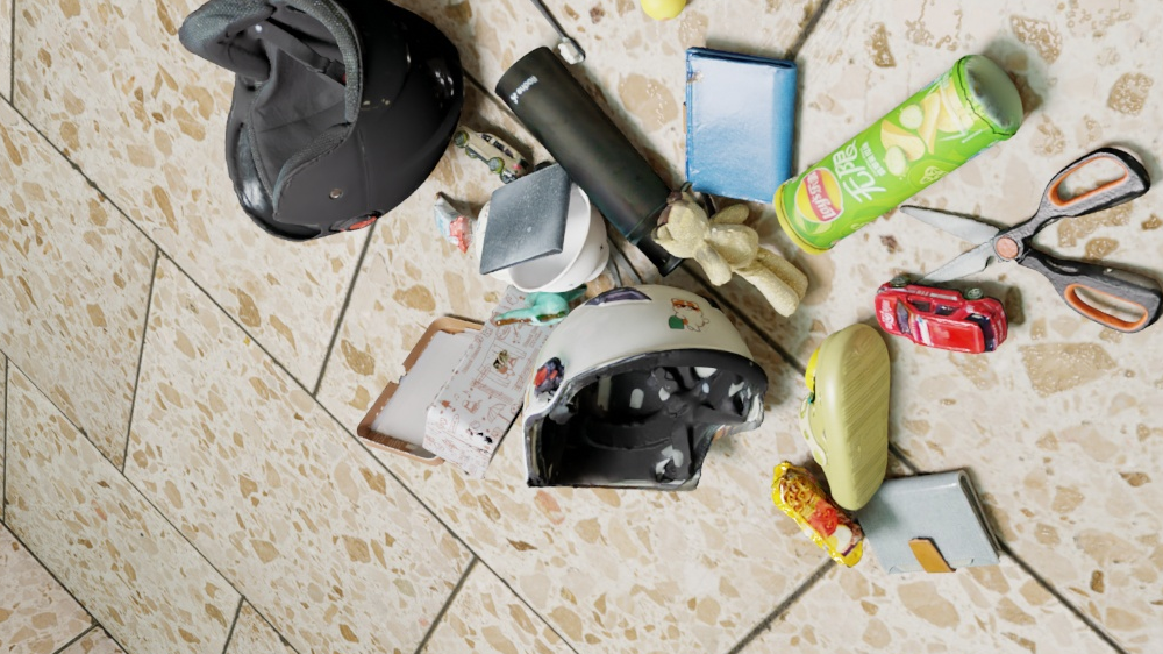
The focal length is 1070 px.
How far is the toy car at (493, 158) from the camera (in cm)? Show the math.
Opposite edges: (458, 126), (522, 176)
Actual size ≈ 8.5 cm
Size in pixels = √((522 − 458)² + (176 − 126)²) = 81 px
Distance from the camera = focal length × actual size ÷ size in pixels = 1070 × 8.5 ÷ 81 = 112.3 cm
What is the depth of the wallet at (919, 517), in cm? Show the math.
Opposite edges: (858, 521), (987, 521)
Actual size ≈ 12.4 cm
Size in pixels = 987 − 858 = 129 px
Distance from the camera = focal length × actual size ÷ size in pixels = 1070 × 12.4 ÷ 129 = 102.9 cm
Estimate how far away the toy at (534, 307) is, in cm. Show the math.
Opposite edges: (494, 317), (577, 303)
Actual size ≈ 8.5 cm
Size in pixels = √((577 − 494)² + (317 − 303)²) = 84 px
Distance from the camera = focal length × actual size ÷ size in pixels = 1070 × 8.5 ÷ 84 = 108.3 cm
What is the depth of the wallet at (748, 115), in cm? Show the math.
Opposite edges: (743, 54), (743, 200)
Actual size ≈ 13.0 cm
Size in pixels = 200 − 54 = 146 px
Distance from the camera = focal length × actual size ÷ size in pixels = 1070 × 13.0 ÷ 146 = 95.3 cm
